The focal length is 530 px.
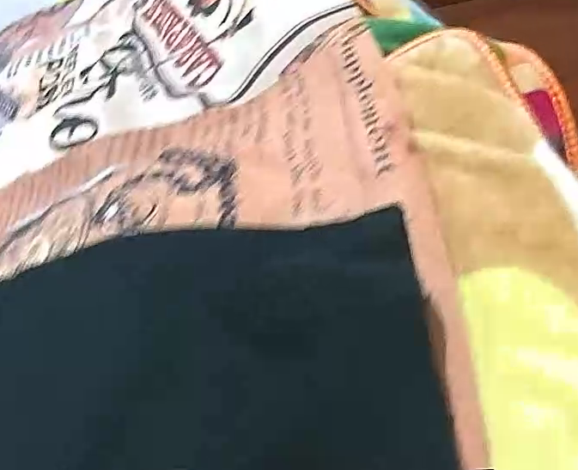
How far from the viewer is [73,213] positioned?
14.35 inches

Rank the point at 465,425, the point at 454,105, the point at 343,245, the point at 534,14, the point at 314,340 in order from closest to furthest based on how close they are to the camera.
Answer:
the point at 465,425
the point at 314,340
the point at 343,245
the point at 454,105
the point at 534,14

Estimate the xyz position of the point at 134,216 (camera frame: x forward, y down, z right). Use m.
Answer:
(0.320, -0.014, -0.095)

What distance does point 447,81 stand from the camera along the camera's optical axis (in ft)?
1.025

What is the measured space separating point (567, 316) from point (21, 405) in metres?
0.249

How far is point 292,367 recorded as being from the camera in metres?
0.209

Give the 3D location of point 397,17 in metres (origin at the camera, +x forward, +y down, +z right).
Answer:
(0.396, -0.178, 0.081)

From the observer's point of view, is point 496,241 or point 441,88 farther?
point 441,88

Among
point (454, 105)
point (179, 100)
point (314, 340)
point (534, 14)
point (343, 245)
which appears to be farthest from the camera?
point (534, 14)

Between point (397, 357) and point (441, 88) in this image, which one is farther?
point (441, 88)

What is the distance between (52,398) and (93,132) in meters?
0.278

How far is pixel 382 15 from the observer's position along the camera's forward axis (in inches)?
15.77

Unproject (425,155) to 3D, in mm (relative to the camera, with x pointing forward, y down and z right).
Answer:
(284, -45, 73)

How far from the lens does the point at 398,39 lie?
360 millimetres

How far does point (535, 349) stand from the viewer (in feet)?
0.648

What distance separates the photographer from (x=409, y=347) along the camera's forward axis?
0.686 ft

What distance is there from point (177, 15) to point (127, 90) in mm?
150

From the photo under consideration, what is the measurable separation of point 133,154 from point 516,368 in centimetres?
31.8

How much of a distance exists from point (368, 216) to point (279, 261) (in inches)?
2.06

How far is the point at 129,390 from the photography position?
0.691 feet

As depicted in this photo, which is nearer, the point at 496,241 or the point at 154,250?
the point at 496,241

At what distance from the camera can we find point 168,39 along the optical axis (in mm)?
555

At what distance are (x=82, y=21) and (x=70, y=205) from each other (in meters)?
0.491
